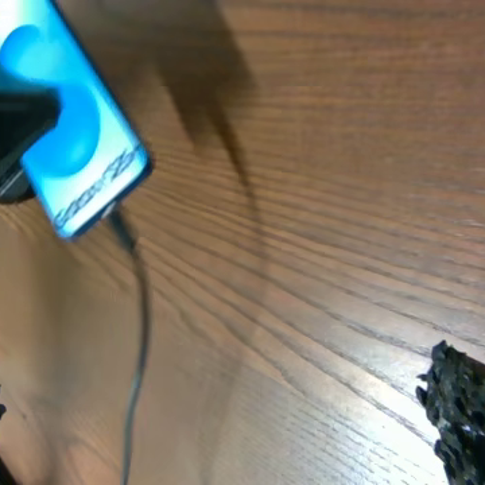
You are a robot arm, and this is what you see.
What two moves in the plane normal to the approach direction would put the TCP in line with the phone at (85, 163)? 6.1cm left, then 0.8cm up
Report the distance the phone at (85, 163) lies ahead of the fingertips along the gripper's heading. 16.9cm
